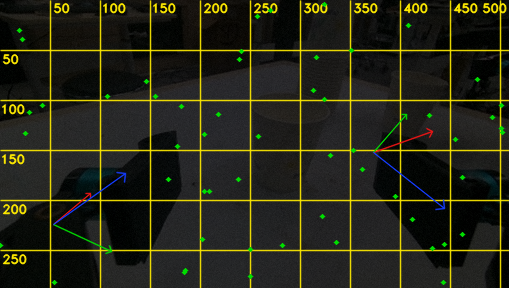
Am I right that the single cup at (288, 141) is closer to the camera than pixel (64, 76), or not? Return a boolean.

True

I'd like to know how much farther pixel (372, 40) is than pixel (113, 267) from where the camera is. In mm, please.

3550

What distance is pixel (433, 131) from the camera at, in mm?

414

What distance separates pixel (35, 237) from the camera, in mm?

53

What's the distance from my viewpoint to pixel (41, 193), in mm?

232

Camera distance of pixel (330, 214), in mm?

238

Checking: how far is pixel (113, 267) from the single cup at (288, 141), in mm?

160

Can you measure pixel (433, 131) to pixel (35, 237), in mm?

491

